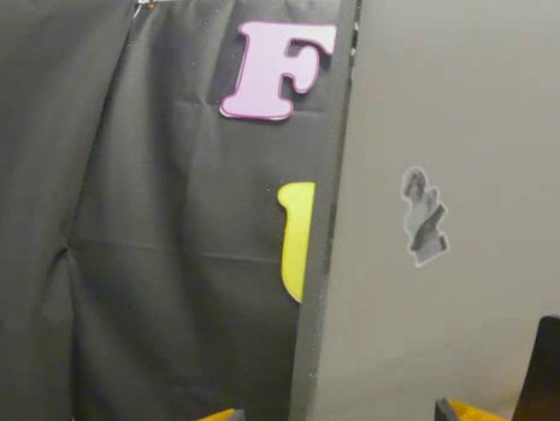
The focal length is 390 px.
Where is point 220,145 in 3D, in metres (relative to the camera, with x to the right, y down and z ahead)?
(-0.145, -0.178, 0.913)

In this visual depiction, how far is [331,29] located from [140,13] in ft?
1.953

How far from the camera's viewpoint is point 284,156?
905 millimetres

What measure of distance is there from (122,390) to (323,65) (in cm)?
105.7

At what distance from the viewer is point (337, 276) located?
0.980ft

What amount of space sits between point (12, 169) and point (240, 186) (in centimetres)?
53.6

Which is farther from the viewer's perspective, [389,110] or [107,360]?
[107,360]

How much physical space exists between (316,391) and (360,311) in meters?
0.104

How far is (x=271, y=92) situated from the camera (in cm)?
92.6

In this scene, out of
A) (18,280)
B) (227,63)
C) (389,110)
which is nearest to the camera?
(389,110)

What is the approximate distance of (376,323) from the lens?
9.88 inches

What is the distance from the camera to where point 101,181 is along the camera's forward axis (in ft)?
2.934

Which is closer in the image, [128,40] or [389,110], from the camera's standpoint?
[389,110]

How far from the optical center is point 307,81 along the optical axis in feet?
3.029

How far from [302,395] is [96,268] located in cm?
72.3

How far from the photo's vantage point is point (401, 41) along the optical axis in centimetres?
26.4

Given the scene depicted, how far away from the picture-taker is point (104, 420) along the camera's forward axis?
77.9 cm

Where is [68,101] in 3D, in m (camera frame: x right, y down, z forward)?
(-0.536, -0.303, 0.822)

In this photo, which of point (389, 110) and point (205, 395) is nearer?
point (389, 110)

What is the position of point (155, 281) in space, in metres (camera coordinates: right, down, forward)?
(-0.295, 0.186, 0.859)

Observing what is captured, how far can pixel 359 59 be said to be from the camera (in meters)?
0.311

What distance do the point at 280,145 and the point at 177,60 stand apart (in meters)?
0.403

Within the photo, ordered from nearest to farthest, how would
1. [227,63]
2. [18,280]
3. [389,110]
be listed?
[389,110] < [18,280] < [227,63]
